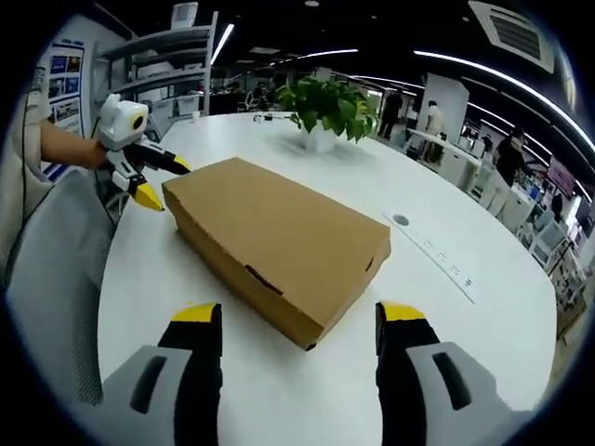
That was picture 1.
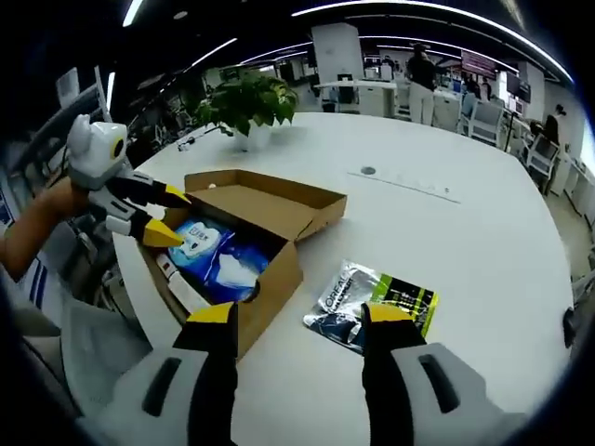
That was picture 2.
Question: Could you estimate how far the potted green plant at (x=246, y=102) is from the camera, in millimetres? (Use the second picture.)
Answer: 548

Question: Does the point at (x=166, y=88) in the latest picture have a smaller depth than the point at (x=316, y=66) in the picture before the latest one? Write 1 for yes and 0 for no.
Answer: 1

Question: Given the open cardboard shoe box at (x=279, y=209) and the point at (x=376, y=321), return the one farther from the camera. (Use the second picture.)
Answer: open cardboard shoe box at (x=279, y=209)

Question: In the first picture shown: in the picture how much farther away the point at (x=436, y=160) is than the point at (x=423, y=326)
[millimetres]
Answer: 3310

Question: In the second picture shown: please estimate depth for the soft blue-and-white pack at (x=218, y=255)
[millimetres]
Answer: 277

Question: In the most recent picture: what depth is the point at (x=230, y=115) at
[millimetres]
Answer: 566

